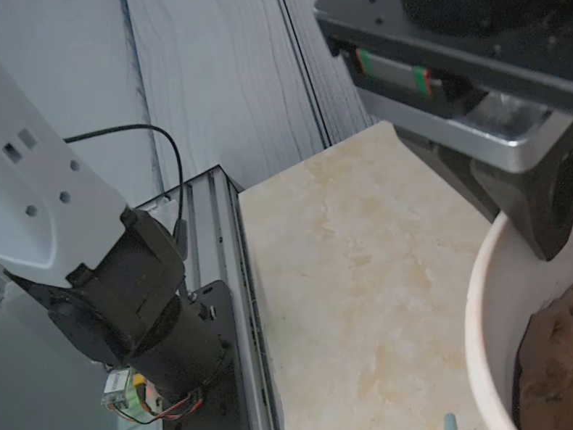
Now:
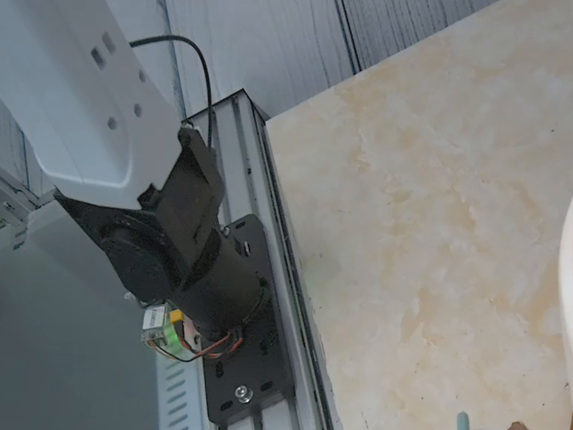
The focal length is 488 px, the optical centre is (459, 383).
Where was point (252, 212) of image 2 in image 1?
[220, 278]
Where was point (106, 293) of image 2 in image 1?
[72, 359]
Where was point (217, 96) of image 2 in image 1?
[192, 172]
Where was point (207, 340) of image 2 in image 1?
[168, 402]
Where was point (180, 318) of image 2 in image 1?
[142, 381]
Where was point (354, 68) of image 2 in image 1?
[324, 144]
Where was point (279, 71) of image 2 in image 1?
[253, 147]
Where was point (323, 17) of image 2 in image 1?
[294, 99]
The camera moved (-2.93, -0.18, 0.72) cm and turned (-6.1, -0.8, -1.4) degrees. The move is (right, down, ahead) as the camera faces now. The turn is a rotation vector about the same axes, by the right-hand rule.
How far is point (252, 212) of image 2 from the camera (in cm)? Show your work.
Match in image 1: (220, 278)
Lens distortion: small, but non-square pixels can throw off triangulation
Depth ≈ 48.2 cm
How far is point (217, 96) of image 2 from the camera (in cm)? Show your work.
Match in image 1: (192, 172)
Lens distortion: small, but non-square pixels can throw off triangulation
Depth ≈ 57.1 cm
